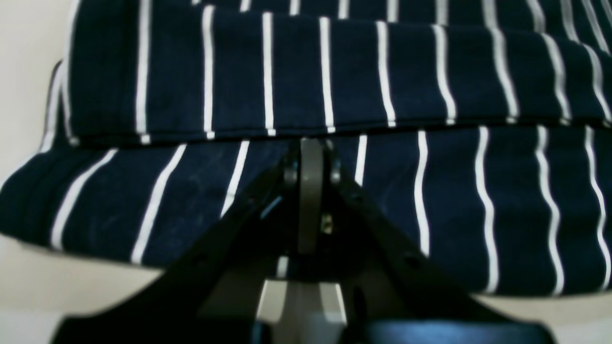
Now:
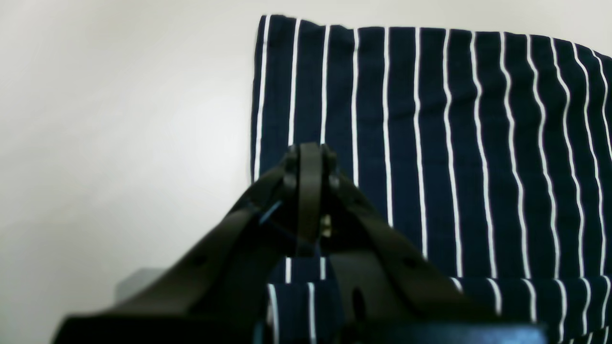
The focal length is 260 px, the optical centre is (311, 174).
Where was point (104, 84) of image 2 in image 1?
out of view
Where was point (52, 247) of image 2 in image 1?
out of view
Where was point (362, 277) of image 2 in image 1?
on the gripper
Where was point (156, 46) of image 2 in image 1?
out of view
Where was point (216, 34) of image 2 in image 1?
out of view
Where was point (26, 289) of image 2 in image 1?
out of view
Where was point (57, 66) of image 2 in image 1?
out of view
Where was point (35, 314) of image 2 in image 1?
out of view
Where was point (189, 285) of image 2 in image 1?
on the gripper
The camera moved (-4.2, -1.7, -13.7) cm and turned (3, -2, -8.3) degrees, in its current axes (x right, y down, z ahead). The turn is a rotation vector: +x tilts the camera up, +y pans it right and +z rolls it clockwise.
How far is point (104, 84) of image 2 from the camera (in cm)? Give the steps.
Match in image 1: out of view, so can't triangulate
Depth ≈ 25.4 cm
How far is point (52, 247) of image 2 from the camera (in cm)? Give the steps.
Match in image 1: out of view, so can't triangulate
Depth ≈ 23.9 cm
